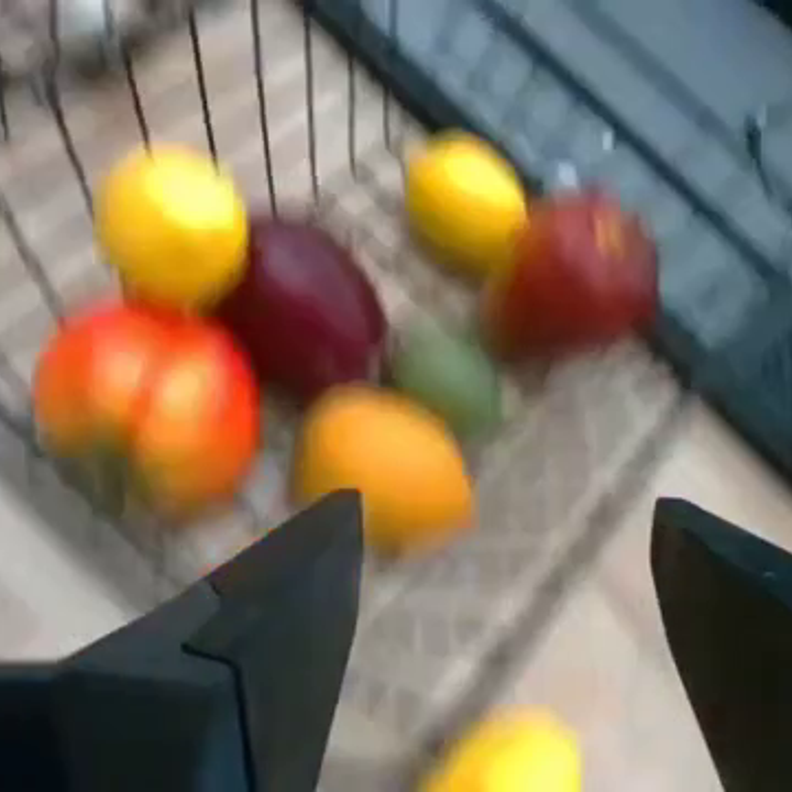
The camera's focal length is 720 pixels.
If the image is turned a quarter turn clockwise, does the green fruit at (441,366) end up lower or higher than the yellow lemon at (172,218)? -> Lower
If this camera image were flipped horizontally once, which side of the yellow lemon would the green fruit at (441,366) be on: right or left? -> Left
